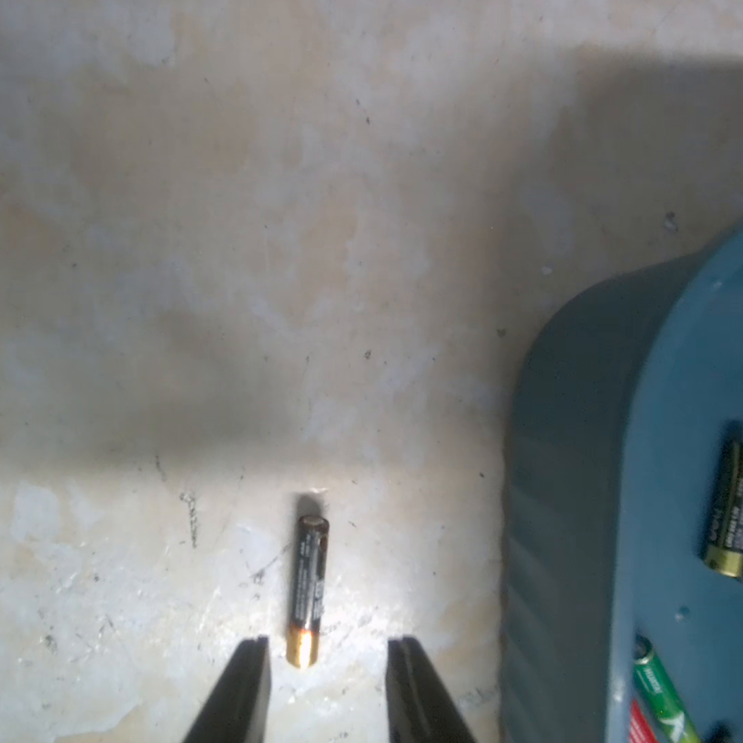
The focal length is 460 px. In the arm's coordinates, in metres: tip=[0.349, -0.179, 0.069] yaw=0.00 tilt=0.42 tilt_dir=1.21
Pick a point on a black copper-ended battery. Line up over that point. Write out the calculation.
Black copper-ended battery: at (309, 585)
Spot straight below the gripper: (317, 566)
Offset right in the image ≈ -0.003 m
Offset up in the image ≈ -0.006 m
Image right, in the arm's axes = (cos(yaw), sin(yaw)) = (cos(0.00), sin(0.00)) = (1.000, 0.000)
Image up, in the arm's axes = (-sin(yaw), cos(yaw)) = (0.000, 1.000)
Move = offset right * image right + offset up * image up = -0.003 * (1.000, 0.000) + (-0.006) * (0.000, 1.000) = (-0.003, -0.006) m
Target = tip + move = (0.349, -0.179) + (-0.003, -0.006) = (0.346, -0.185) m
Length of the move = sqrt((-0.003)^2 + (-0.006)^2) = 0.007 m
Lined up already (within 0.02 m)? 0.007 < 0.02, so yes
